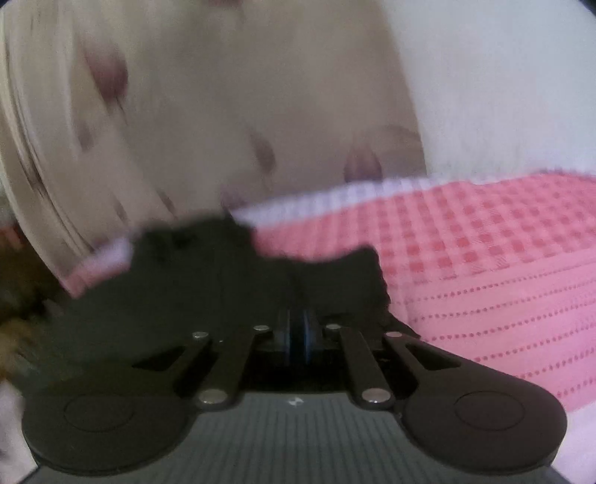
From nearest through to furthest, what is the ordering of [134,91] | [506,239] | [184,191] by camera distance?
[506,239]
[134,91]
[184,191]

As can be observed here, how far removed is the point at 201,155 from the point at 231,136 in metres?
0.067

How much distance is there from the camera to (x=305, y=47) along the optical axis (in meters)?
0.261

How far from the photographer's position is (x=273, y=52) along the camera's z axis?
26.9 centimetres

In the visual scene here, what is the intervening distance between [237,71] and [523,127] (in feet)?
1.256

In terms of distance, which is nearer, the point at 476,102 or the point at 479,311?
the point at 479,311

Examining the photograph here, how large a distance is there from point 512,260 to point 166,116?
0.489 meters

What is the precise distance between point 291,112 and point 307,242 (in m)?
0.167

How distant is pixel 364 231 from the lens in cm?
29.1

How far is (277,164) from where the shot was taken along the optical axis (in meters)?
0.377

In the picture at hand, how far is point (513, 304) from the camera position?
148mm

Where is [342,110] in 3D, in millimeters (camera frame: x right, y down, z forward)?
(52, -175, 305)

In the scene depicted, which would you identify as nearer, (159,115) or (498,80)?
(498,80)

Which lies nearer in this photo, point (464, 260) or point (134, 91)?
point (464, 260)

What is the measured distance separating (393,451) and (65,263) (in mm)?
1179

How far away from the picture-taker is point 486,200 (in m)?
0.253

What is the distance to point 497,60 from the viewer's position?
0.210m

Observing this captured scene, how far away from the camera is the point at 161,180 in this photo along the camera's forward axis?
1.480ft

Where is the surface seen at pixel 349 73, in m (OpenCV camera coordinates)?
(0.059, -0.212, 0.273)

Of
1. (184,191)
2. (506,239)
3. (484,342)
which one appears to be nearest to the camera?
(484,342)

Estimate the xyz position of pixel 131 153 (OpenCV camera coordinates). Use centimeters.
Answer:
(-31.3, -18.4, 42.1)

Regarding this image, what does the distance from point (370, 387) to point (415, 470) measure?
0.026m

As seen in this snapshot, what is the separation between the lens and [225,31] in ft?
0.850
